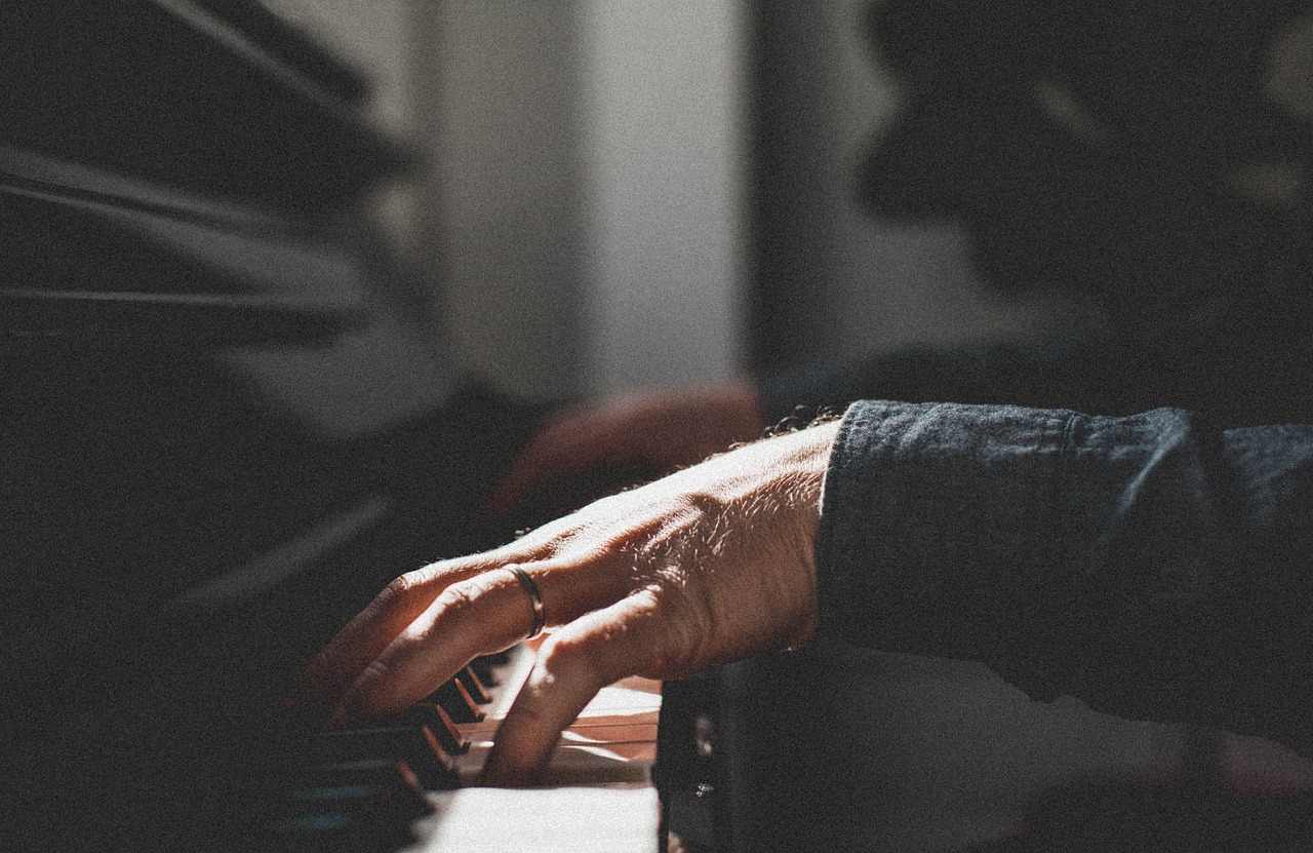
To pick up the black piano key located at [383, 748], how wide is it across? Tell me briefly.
About 0.4 in, judging by the image.

